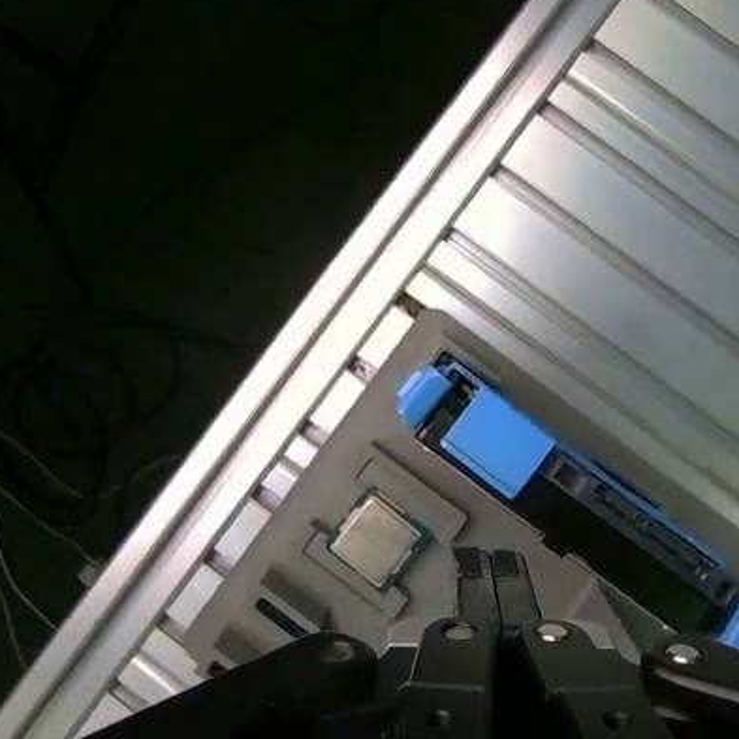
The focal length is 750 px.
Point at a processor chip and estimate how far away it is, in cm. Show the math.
Position in the image: (375, 540)
Edge pixels: (346, 515), (404, 563)
Span in the image = sqrt((404 - 346)^2 + (563 - 515)^2) = 75 px
Physical span ≈ 3.5 cm
Depth = focal length * physical span / span in the image = 750 * 3.5 / 75 = 35.0 cm
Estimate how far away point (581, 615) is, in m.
0.35
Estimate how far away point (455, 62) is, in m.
1.24
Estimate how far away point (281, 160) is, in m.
1.23
